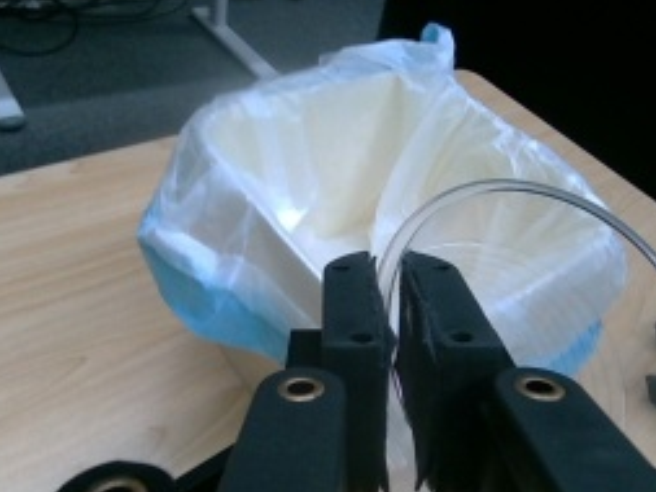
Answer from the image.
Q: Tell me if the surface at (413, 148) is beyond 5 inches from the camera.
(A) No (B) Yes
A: B
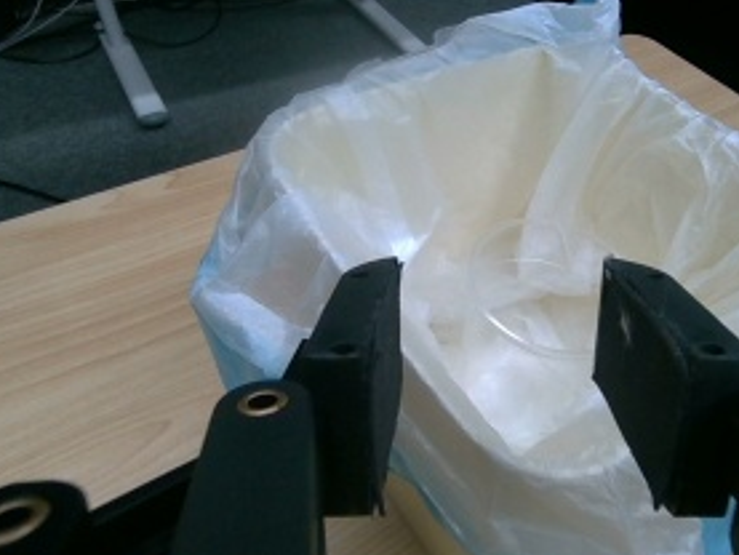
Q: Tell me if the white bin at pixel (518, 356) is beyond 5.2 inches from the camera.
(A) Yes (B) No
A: A
